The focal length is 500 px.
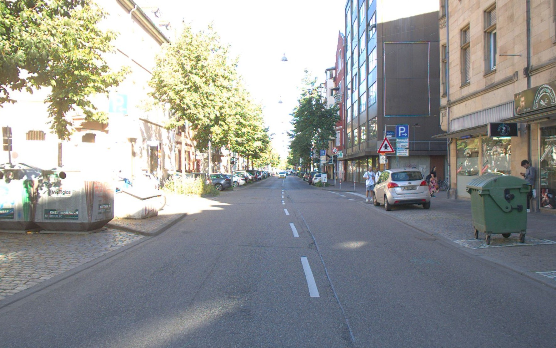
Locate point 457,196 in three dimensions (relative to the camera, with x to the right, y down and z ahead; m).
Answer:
(8.75, 1.05, 24.50)

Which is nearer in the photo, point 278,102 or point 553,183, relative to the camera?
point 553,183

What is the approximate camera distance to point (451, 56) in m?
25.0

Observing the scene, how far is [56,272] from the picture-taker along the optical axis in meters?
7.85

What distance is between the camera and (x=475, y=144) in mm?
25831

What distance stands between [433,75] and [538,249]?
124 ft

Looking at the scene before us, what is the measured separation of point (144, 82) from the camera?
1608 inches

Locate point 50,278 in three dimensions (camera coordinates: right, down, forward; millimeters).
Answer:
(-3311, 1450, 7401)

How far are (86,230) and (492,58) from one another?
1700 centimetres

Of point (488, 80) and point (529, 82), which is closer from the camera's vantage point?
point (529, 82)

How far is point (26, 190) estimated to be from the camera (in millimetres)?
12293

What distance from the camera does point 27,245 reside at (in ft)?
34.0

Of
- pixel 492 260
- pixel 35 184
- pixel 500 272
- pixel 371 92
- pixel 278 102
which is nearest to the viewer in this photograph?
pixel 500 272

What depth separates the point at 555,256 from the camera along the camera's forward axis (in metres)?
9.12

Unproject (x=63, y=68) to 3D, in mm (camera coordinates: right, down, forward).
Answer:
(-6961, -3255, 16487)

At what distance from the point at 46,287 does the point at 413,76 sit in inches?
1676

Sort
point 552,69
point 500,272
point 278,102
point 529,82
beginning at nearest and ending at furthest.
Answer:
point 500,272, point 552,69, point 529,82, point 278,102

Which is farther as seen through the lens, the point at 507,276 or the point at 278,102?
the point at 278,102

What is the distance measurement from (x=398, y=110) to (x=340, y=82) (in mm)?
31056

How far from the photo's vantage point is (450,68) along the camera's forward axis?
2521 cm

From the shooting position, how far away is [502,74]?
19.3 m

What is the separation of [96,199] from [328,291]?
775 centimetres

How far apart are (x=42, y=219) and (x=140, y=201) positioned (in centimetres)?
344
